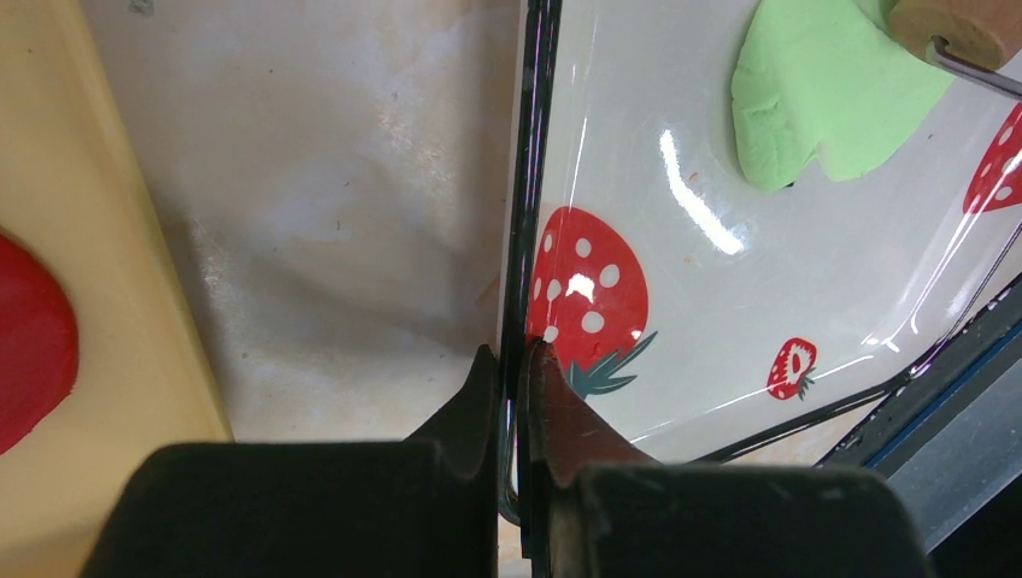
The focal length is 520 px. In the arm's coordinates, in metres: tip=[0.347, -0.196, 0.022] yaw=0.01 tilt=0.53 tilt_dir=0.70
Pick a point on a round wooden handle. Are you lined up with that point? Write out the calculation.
Round wooden handle: pixel (978, 24)
Where the gripper would land: (508, 340)
Error right in the image ≈ 0.108 m
Error up in the image ≈ 0.084 m
Image right, in the arm's axes = (cos(yaw), sin(yaw)) = (cos(0.01), sin(0.01)) = (1.000, 0.010)
Image up, in the arm's axes = (-sin(yaw), cos(yaw)) = (-0.010, 1.000)
Move = error right * image right + error up * image up = 0.108 * (1.000, 0.010) + 0.084 * (-0.010, 1.000) = (0.107, 0.085) m
New position = tip + move = (0.347, -0.196) + (0.107, 0.085) = (0.454, -0.111) m
Length of the move = sqrt(0.107^2 + 0.085^2) = 0.137 m
Lined up (within 0.02 m)? 0.137 >= 0.02, so no
